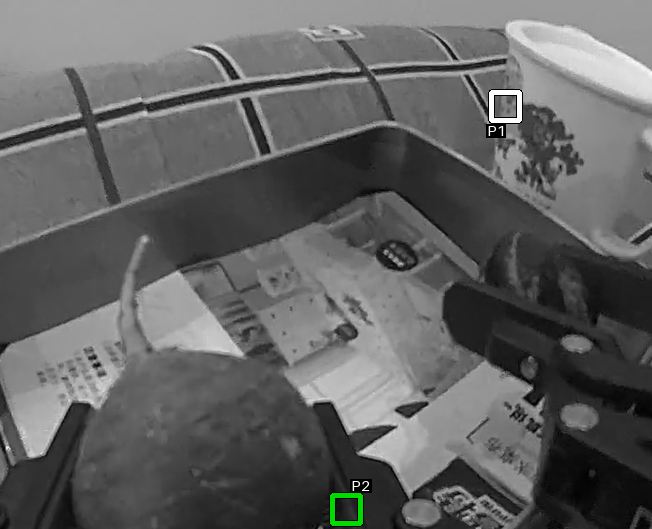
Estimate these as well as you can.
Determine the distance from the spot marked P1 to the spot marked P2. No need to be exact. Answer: 219 mm.
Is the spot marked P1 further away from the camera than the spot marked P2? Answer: Yep.
